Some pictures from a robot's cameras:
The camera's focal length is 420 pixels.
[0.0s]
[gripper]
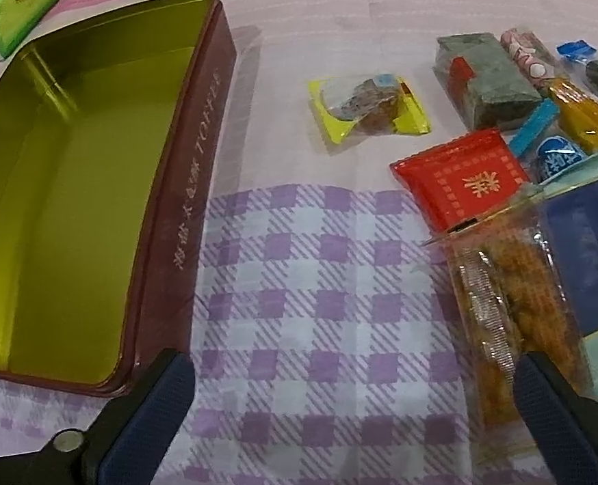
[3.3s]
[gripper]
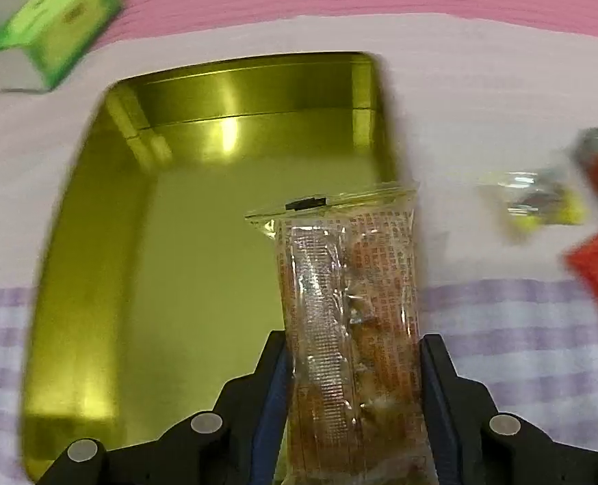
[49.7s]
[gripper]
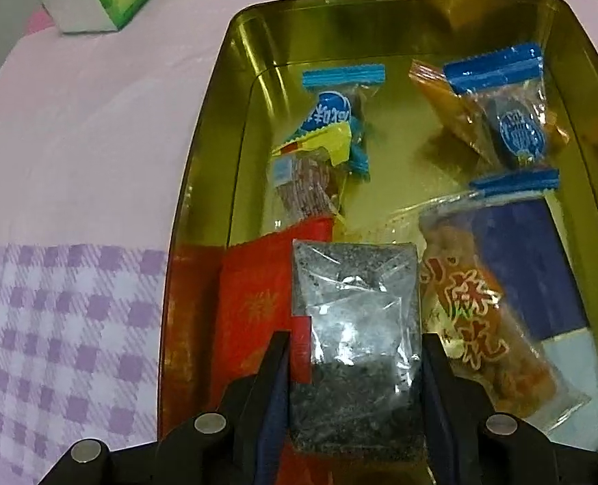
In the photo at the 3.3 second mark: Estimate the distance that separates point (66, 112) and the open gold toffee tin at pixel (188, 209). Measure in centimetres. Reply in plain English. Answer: Looks like 17.7cm.
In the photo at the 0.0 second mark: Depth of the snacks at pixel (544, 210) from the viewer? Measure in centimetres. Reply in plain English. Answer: Roughly 14.9cm from the viewpoint.
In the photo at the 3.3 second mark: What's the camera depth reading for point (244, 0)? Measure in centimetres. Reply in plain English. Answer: The camera is 35.3cm from point (244, 0).
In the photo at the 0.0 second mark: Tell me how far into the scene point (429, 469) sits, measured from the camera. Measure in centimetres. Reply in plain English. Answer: The depth is 14.3cm.
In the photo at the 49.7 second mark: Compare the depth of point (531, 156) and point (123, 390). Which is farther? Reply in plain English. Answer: Point (123, 390) is more distant.
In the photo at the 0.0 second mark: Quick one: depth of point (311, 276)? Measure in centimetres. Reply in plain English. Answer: About 18.2cm from the camera.
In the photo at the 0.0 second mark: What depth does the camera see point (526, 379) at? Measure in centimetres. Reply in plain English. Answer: Maybe 9.2cm.
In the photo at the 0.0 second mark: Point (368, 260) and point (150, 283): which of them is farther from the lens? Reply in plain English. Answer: Point (368, 260) is further away.
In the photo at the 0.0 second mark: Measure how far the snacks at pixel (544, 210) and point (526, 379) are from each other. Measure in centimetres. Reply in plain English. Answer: About 8.6cm apart.
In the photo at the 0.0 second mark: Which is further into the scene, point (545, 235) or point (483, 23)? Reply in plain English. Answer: The farther one is point (483, 23).
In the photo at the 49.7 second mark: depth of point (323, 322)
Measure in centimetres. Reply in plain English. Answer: 10.7cm from the camera.
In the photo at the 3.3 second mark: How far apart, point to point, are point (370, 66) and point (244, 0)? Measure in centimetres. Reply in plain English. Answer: About 20.5cm, straight-line.
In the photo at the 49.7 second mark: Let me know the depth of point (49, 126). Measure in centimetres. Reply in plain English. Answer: Approximately 27.6cm.
